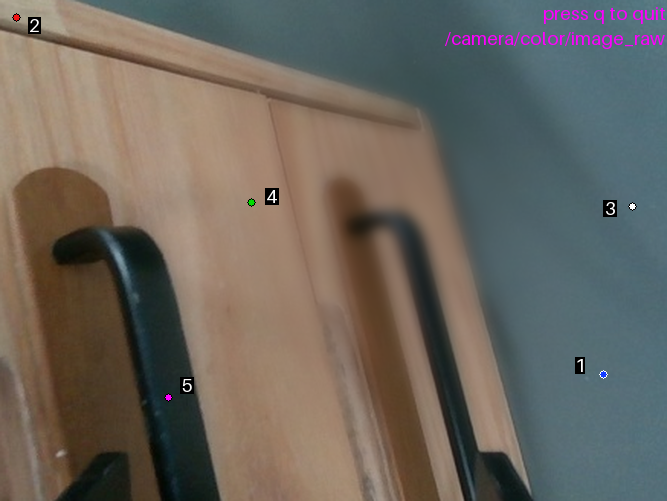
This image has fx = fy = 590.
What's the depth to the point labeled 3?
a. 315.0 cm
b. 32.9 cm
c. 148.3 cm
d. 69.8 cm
b
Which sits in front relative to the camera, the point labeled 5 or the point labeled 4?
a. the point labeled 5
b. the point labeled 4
a
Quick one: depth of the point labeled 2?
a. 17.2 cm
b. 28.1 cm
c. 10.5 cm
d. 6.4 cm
a
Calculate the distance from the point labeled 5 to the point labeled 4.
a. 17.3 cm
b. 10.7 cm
b
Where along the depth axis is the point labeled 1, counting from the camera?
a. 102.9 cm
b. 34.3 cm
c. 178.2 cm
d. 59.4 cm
b
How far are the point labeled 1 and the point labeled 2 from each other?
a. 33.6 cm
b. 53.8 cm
a
